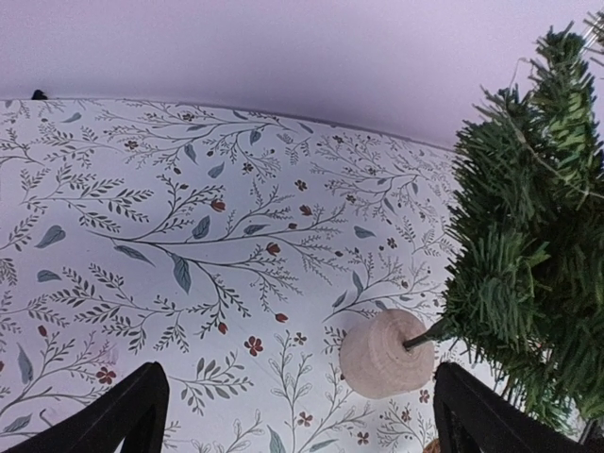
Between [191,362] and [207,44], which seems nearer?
[191,362]

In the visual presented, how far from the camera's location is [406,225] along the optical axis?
0.45 meters

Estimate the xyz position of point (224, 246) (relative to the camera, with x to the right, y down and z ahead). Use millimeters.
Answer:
(-73, 24, 308)

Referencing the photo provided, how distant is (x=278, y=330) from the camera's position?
28.2 cm

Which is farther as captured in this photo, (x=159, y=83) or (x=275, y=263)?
(x=159, y=83)

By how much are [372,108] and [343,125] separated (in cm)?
6.6

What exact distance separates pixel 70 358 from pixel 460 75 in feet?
2.35

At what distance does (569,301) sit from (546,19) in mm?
681

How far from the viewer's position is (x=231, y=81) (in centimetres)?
42.5

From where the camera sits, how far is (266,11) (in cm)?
34.9

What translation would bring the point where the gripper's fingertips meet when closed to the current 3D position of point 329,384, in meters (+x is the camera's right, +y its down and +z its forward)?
(0.028, 0.097, 0.176)

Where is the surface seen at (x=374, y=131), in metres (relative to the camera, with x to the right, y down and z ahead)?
(0.146, -0.176, 0.600)

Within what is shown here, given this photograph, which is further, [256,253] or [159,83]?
[159,83]

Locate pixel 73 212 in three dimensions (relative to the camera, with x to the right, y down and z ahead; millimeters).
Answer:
(-215, -9, 254)

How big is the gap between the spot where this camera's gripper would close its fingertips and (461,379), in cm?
5.0

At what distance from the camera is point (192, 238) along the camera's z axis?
298 millimetres

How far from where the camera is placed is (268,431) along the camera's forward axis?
8.79 inches

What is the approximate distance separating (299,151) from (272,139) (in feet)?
0.14

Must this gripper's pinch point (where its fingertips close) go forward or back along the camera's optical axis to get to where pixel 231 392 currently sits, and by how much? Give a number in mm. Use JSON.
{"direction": "forward", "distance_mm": 139}

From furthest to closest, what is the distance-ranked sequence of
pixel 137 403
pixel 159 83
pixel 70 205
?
pixel 159 83, pixel 70 205, pixel 137 403

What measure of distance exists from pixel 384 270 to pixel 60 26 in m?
0.50

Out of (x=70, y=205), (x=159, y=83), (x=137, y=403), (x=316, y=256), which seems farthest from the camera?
(x=159, y=83)

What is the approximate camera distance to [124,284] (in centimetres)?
24.4

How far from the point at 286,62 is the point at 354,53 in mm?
107

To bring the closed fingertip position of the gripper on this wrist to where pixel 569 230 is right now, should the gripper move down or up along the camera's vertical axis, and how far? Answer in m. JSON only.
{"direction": "up", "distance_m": 0.048}

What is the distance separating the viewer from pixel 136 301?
241mm

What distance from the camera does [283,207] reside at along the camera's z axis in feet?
1.22
